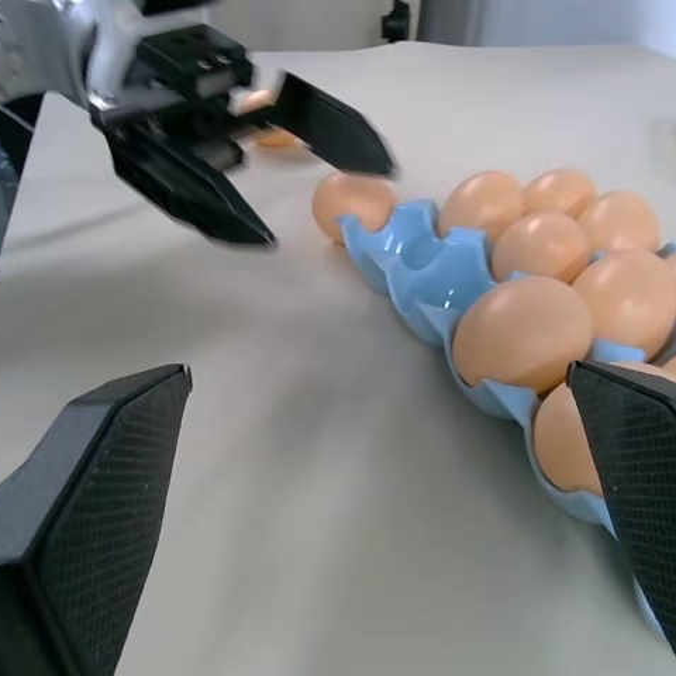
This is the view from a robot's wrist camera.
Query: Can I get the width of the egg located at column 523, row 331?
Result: 4.5 centimeters.
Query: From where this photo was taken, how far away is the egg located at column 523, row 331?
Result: 19.0 centimeters.
